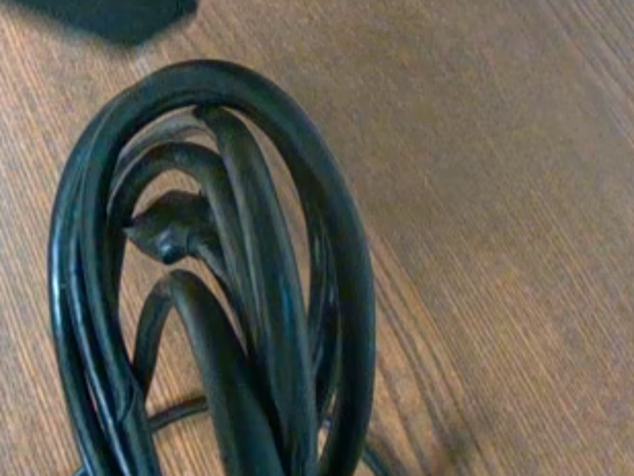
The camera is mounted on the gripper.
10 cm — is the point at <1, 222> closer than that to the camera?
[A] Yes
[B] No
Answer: [B] No
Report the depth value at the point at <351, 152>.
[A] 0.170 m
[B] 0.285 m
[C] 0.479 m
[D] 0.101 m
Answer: [B] 0.285 m
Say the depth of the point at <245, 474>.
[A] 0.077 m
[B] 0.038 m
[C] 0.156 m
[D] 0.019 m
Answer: [A] 0.077 m
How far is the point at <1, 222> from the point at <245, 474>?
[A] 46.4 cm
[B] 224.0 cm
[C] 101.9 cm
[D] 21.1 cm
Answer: [D] 21.1 cm
